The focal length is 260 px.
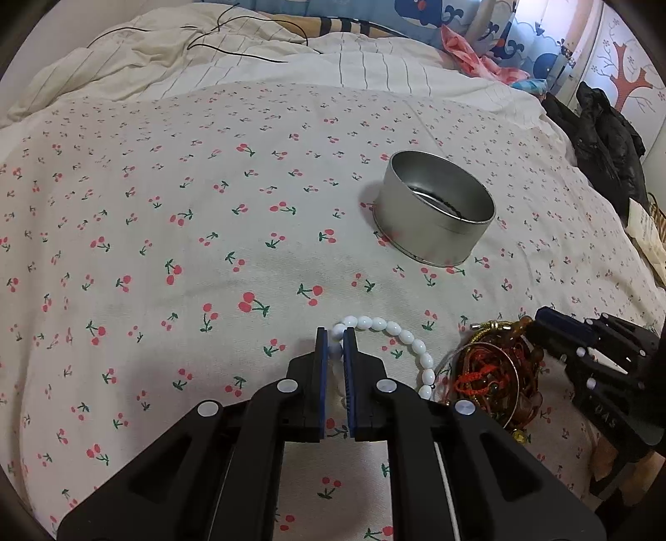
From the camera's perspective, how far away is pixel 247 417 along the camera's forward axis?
0.207ft

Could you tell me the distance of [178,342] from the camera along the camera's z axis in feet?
0.43

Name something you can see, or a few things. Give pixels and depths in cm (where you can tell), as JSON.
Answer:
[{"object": "silver bangle", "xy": [495, 374]}, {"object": "white bead bracelet", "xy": [406, 339]}, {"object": "black cable", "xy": [229, 53]}, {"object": "cherry-print sheet", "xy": [166, 249], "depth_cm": 15.6}, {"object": "round metal tin", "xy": [435, 207]}, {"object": "black jacket", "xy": [603, 137]}]

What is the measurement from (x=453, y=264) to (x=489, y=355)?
0.08 m

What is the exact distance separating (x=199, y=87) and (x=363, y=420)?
1.715 ft

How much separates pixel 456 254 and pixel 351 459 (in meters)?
0.16

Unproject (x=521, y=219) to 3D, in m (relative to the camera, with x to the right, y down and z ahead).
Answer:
(0.229, -0.063, 0.242)

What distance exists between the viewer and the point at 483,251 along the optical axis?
21.0cm

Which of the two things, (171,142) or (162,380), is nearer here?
(162,380)

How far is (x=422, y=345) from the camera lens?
148 mm

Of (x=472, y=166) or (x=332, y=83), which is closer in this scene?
(x=472, y=166)

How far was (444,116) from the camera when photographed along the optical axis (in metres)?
0.36

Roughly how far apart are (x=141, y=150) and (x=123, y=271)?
0.488 ft

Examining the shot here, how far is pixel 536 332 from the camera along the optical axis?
13.3cm

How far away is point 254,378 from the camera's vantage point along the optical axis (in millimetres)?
128

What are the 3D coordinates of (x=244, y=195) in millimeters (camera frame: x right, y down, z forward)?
(-68, -60, 189)

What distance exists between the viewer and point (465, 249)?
0.589 ft

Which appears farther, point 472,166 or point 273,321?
point 472,166
